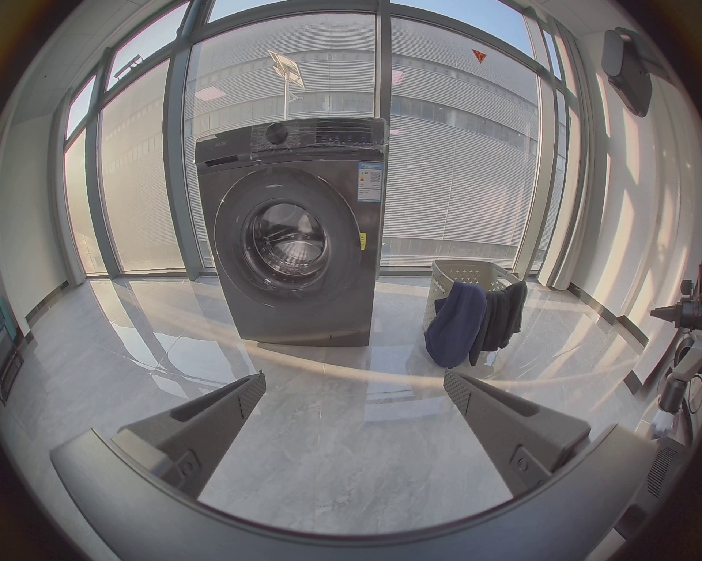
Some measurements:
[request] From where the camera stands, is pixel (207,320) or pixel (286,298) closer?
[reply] Pretty sure it's pixel (286,298).
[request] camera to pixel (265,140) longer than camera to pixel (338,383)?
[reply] No.
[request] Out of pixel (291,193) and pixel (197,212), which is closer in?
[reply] The nearer one is pixel (291,193).
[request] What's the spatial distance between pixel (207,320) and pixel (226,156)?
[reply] My estimate is 35.0 inches.
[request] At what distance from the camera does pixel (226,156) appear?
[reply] 16.9 inches, roughly.
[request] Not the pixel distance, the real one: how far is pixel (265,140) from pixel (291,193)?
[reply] Around 6.6 inches.
